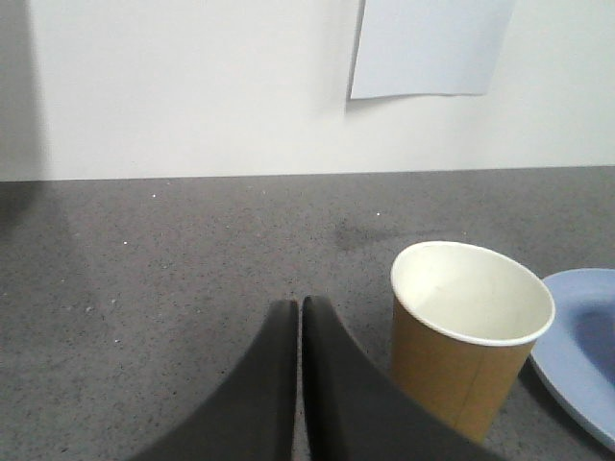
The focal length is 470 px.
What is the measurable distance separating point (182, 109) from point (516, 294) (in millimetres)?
466

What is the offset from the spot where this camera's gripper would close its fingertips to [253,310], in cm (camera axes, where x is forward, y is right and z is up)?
(31.5, -4.3, -6.2)

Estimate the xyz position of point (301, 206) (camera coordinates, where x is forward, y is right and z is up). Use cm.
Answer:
(60.8, 0.2, 0.6)

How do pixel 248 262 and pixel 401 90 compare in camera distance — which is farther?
pixel 401 90

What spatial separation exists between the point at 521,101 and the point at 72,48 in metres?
0.583

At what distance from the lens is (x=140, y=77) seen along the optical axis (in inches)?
23.18

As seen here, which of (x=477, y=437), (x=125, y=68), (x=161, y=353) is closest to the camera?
(x=477, y=437)

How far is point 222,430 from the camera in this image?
0.065m

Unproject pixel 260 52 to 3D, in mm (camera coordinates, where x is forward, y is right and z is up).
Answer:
(591, -48, 196)

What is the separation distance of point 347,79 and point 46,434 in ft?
1.628

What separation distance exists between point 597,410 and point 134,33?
1.904ft

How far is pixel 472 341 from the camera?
236mm

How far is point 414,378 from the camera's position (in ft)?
0.901

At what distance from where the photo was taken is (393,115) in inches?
25.60

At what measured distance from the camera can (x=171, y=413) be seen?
1.112ft

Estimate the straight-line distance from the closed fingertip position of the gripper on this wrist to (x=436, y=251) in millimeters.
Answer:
208

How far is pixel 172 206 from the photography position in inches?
23.38

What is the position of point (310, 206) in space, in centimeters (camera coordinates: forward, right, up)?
(60.7, 1.5, 0.4)

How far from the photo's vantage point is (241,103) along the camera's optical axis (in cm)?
62.0

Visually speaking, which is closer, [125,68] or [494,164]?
[125,68]

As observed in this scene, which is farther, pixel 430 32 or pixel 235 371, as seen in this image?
pixel 430 32

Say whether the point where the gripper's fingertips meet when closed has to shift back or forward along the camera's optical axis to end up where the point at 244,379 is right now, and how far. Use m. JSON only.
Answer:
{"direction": "back", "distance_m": 0.040}

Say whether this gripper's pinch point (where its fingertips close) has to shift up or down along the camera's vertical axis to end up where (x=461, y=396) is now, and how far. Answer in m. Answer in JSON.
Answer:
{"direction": "down", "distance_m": 0.070}

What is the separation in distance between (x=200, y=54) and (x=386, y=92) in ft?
0.796

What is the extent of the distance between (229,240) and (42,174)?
0.294 meters

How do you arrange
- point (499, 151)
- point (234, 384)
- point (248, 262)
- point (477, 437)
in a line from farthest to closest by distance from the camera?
1. point (499, 151)
2. point (248, 262)
3. point (477, 437)
4. point (234, 384)

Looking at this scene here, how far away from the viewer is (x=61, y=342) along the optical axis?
15.54 inches
